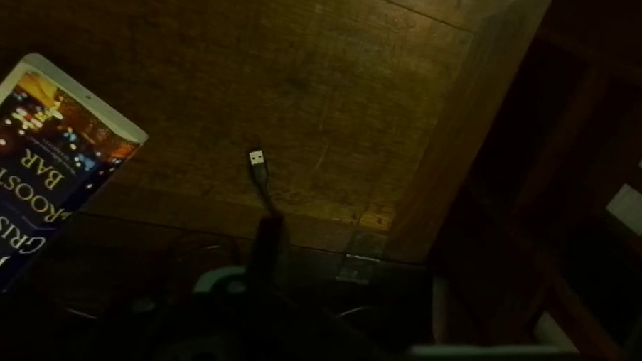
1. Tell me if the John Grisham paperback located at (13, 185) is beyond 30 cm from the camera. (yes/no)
Yes
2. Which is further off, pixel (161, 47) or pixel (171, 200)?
Pixel (171, 200)
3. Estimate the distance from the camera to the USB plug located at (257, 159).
48.9 cm
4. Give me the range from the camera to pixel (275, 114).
47.4 cm
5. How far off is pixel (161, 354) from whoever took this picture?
10.0 cm
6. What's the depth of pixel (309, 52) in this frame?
45.3 cm
